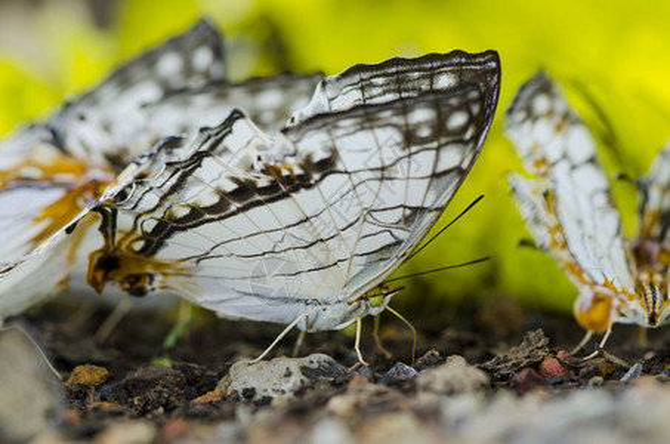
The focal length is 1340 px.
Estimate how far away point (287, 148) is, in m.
0.132
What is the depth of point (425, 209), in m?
0.132
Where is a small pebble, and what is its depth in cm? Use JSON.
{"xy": [451, 378], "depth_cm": 12.0}
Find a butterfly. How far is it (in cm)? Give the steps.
Pixel: (302, 194)
Edge pixels: (0, 283), (493, 114)
Size in the image = sqrt((493 - 0)**2 + (283 - 114)**2) = 521 px
Physical size ~ 5.3 cm
Depth = focal length * physical size / size in the image = 1340 * 5.3 / 521 = 13.6 cm
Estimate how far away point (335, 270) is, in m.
0.140
